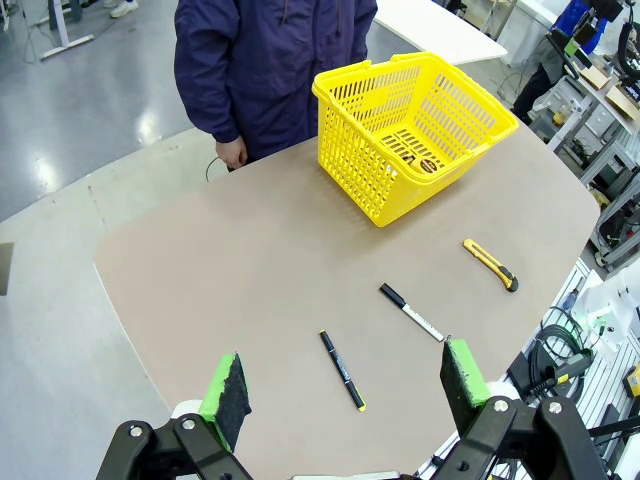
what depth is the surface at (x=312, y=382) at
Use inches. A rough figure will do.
roughly 20 in
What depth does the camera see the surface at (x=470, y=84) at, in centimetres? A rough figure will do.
roughly 64 cm
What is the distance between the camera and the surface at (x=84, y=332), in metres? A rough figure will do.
roughly 1.26 m
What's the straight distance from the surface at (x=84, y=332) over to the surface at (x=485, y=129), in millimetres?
roughly 1583 mm
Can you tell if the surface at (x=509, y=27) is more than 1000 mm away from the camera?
yes
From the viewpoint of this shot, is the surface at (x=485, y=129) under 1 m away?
yes
